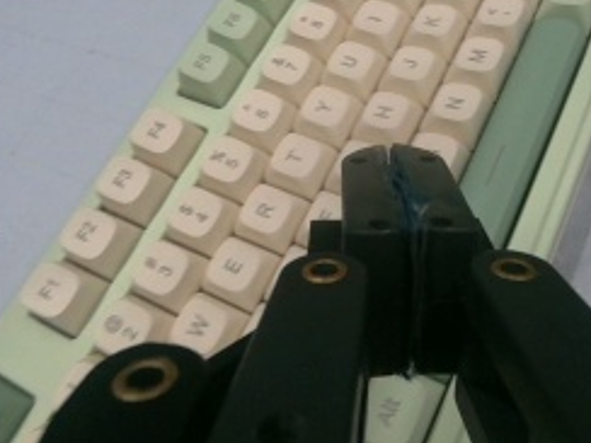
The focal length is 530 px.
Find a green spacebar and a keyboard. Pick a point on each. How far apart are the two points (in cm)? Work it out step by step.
Green spacebar: pixel (519, 127), depth ≈ 15.0 cm
Keyboard: pixel (437, 42), depth ≈ 16.8 cm
Gap in the image plane ≈ 3.7 cm
Depth gap = 16.8 − 15.0 = 1.8 cm
Total distance = √(gap in the image plane² + depth gap²) = √(3.7² + 1.8²) = 4.1 cm
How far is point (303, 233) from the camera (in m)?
0.150
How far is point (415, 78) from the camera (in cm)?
16.2
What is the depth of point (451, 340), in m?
0.088
